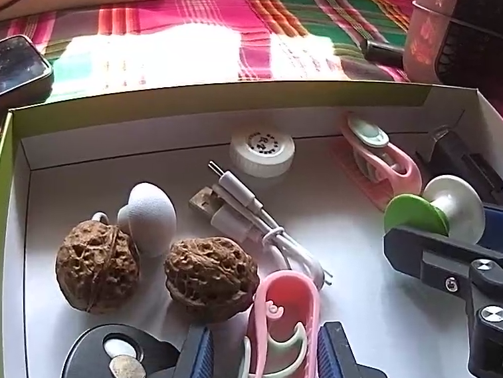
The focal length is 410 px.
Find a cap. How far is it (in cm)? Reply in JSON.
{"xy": [262, 154], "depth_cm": 16.2}
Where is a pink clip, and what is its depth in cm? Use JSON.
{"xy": [280, 346], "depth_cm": 12.2}
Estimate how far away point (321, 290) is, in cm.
15.2
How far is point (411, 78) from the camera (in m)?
0.25
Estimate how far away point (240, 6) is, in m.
0.30
